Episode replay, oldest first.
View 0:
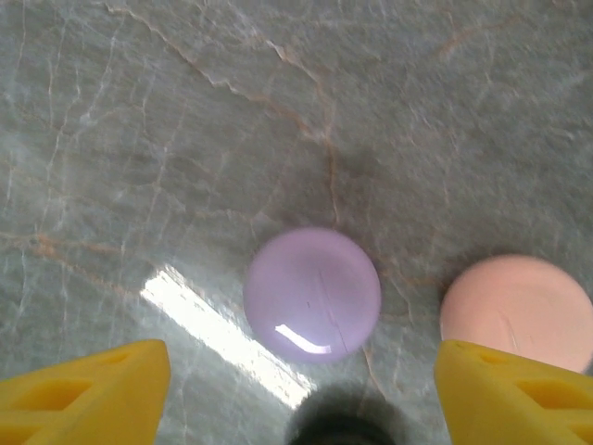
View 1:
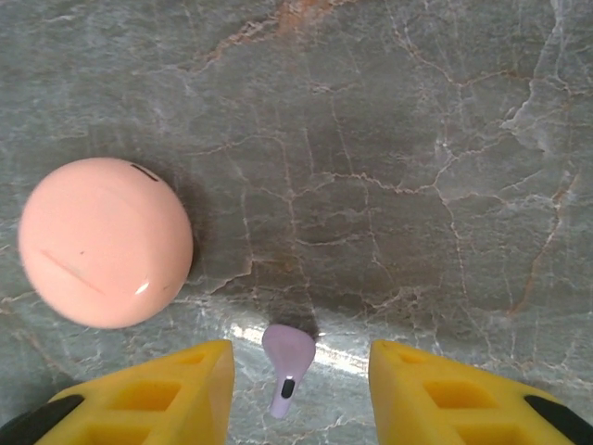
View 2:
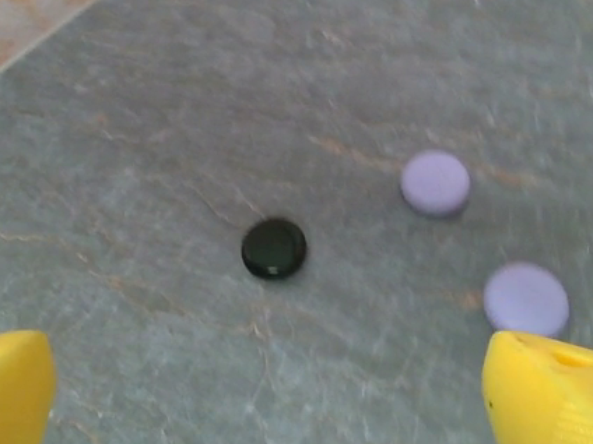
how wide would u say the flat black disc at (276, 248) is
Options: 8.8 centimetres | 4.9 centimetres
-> 4.9 centimetres
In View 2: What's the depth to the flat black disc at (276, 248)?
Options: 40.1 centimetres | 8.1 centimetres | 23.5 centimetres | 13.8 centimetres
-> 40.1 centimetres
